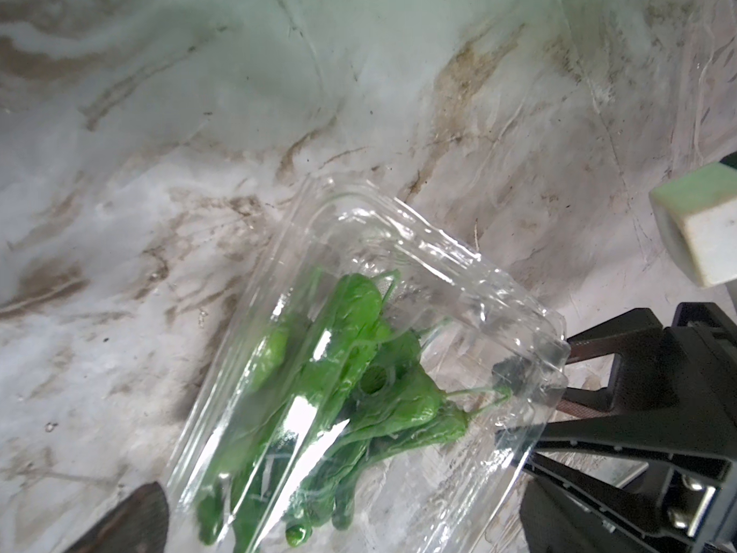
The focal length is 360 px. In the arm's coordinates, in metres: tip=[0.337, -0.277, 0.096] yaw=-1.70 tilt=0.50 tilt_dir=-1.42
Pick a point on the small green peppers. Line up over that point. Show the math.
Small green peppers: pixel (338, 361)
Where the gripper would land: (294, 406)
Gap right in the image ≈ 0.017 m
Gap up in the image ≈ 0.013 m
Image right, in the arm's axes = (cos(yaw), sin(yaw)) = (cos(-1.70), sin(-1.70)) = (-0.129, -0.992)
Image up, in the arm's axes = (-sin(yaw), cos(yaw)) = (0.992, -0.129)
Move = gap right * image right + gap up * image up = 0.017 * (-0.129, -0.992) + 0.013 * (0.992, -0.129) = (0.011, -0.019) m
Target = tip + move = (0.337, -0.277) + (0.011, -0.019) = (0.348, -0.296) m
Length of the move = sqrt(0.011^2 + (-0.019)^2) = 0.022 m
Already lined up (within 0.02 m)? 0.022 >= 0.02, so no
